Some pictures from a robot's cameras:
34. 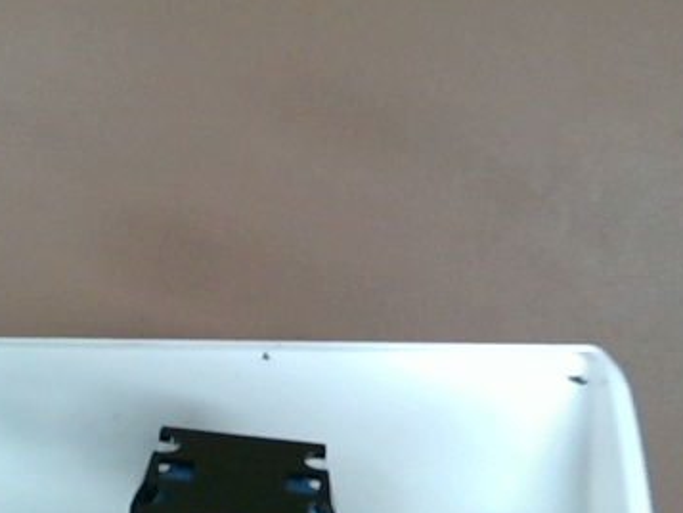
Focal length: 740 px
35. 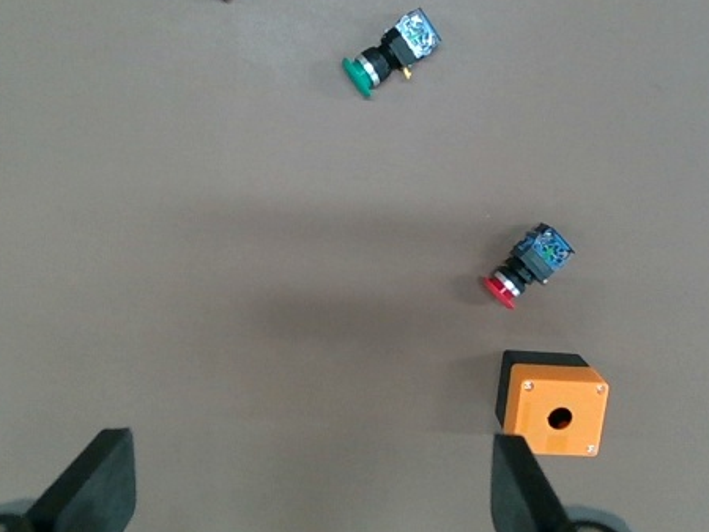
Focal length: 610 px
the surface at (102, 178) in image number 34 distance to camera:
453 mm
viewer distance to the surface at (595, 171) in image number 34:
423 mm
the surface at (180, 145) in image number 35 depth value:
528 mm
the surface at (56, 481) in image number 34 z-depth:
233 mm
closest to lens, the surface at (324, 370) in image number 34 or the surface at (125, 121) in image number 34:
The surface at (324, 370) in image number 34
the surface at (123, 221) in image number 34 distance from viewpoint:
451 mm
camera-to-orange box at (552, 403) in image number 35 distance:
534 mm
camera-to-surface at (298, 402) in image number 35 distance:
597 mm
